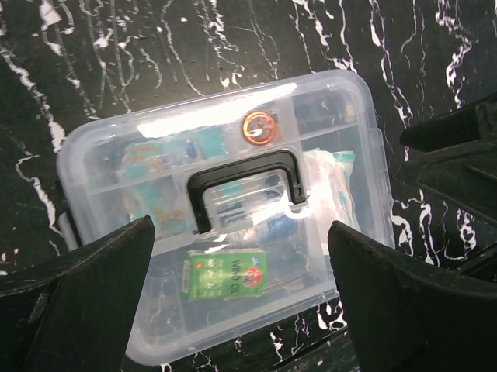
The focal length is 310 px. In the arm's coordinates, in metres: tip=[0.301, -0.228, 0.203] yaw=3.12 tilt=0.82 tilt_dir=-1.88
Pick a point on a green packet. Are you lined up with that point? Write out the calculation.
Green packet: at (230, 273)
Spot straight below the gripper: (216, 208)
Offset right in the picture ≈ 0.010 m
Offset up in the picture ≈ -0.047 m
Picture right, in the arm's axes = (cos(yaw), sin(yaw)) = (cos(3.12), sin(3.12)) = (-1.000, 0.022)
Picture up, in the arm's axes = (-sin(yaw), cos(yaw)) = (-0.022, -1.000)
Move = offset right · picture right + offset up · picture up = 0.010 · (-1.000, 0.022) + (-0.047) · (-0.022, -1.000) = (-0.009, 0.047) m
New position = tip + move = (0.301, -0.228) + (-0.009, 0.047) = (0.292, -0.181) m
Distance to move = √((-0.009)² + 0.047²) = 0.048 m
Lined up (within 0.02 m)? 0.048 ≥ 0.02, so no
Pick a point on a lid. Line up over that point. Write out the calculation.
Lid: at (244, 174)
Spot straight below the gripper: (216, 208)
Offset right in the picture ≈ 0.018 m
Offset up in the picture ≈ 0.022 m
Picture right, in the arm's axes = (cos(yaw), sin(yaw)) = (cos(3.12), sin(3.12)) = (-1.000, 0.022)
Picture up, in the arm's axes = (-sin(yaw), cos(yaw)) = (-0.022, -1.000)
Move = offset right · picture right + offset up · picture up = 0.018 · (-1.000, 0.022) + 0.022 · (-0.022, -1.000) = (-0.018, -0.022) m
New position = tip + move = (0.301, -0.228) + (-0.018, -0.022) = (0.283, -0.250) m
Distance to move = √((-0.018)² + (-0.022)²) = 0.028 m
Lined up before moving (within 0.02 m)? 0.028 ≥ 0.02, so no
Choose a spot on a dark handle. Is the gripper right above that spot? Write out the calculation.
Dark handle: at (282, 159)
Spot straight below the gripper: (216, 208)
Offset right in the picture ≈ 0.044 m
Offset up in the picture ≈ 0.033 m
Picture right, in the arm's axes = (cos(yaw), sin(yaw)) = (cos(3.12), sin(3.12)) = (-1.000, 0.022)
Picture up, in the arm's axes = (-sin(yaw), cos(yaw)) = (-0.022, -1.000)
Move = offset right · picture right + offset up · picture up = 0.044 · (-1.000, 0.022) + 0.033 · (-0.022, -1.000) = (-0.045, -0.032) m
New position = tip + move = (0.301, -0.228) + (-0.045, -0.032) = (0.256, -0.260) m
Distance to move = √((-0.045)² + (-0.032)²) = 0.055 m
Lined up (within 0.02 m)? 0.055 ≥ 0.02, so no
